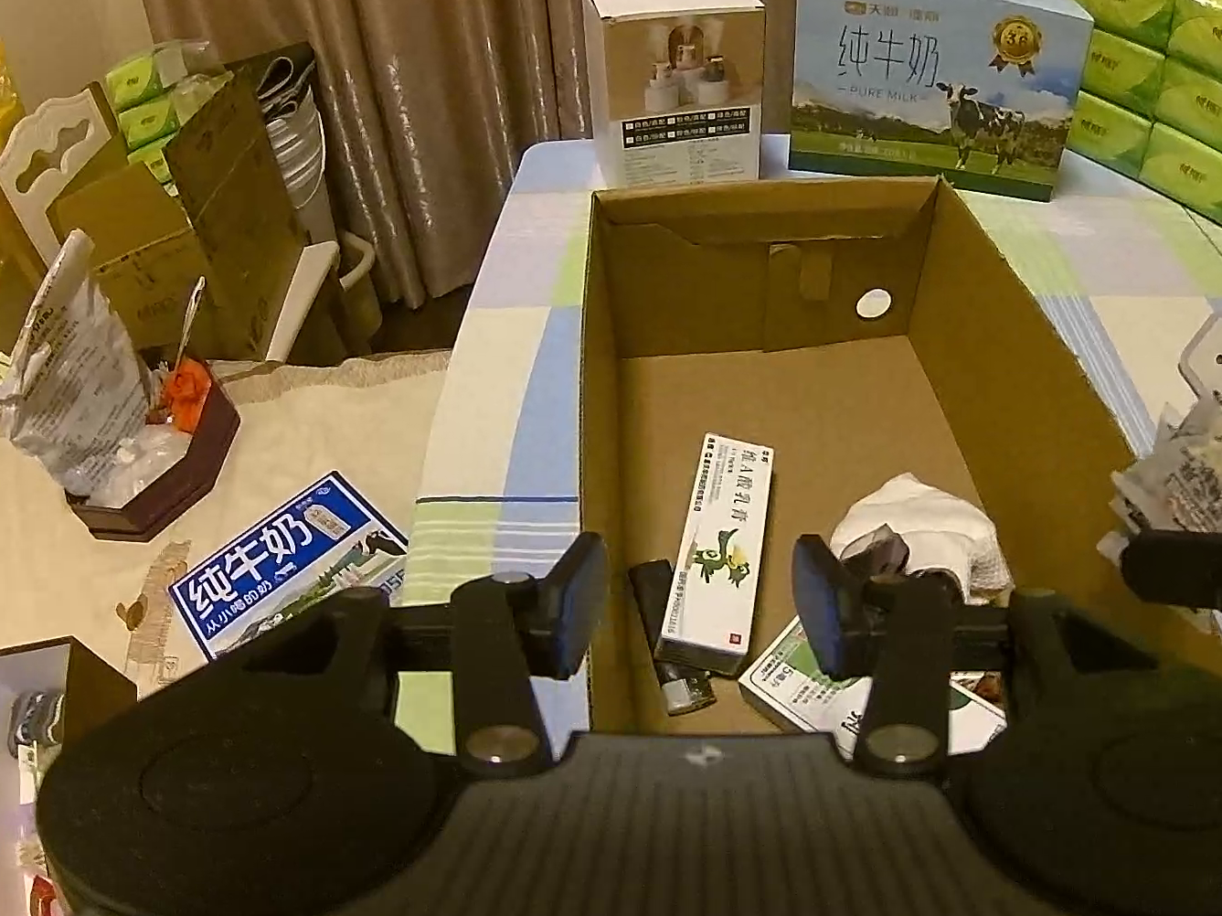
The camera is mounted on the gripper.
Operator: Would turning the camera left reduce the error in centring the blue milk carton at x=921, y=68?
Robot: No
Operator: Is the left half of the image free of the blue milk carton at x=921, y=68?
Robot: Yes
